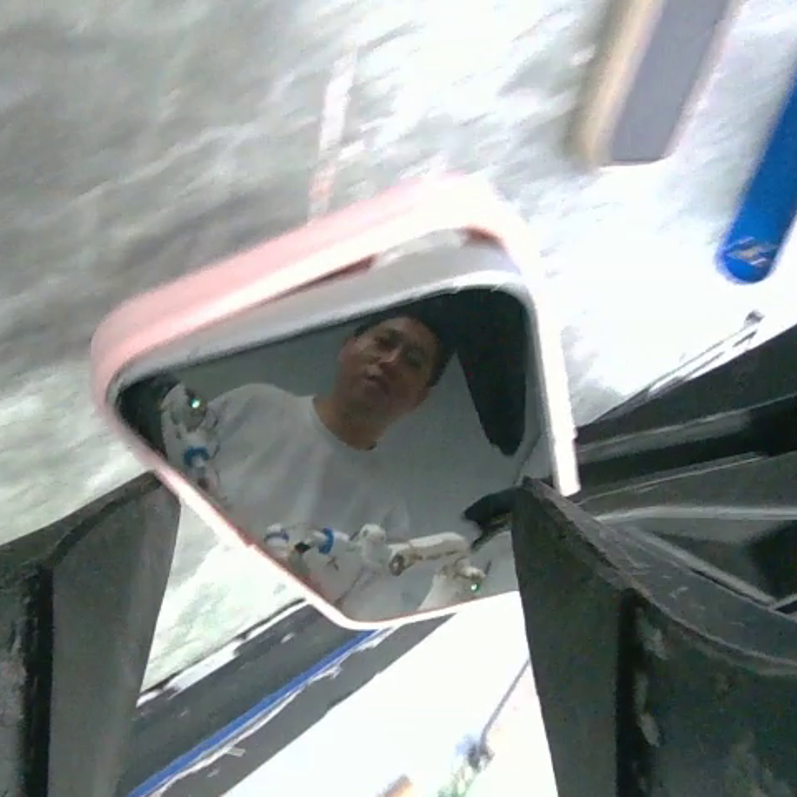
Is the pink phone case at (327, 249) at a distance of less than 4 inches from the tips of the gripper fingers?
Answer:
Yes
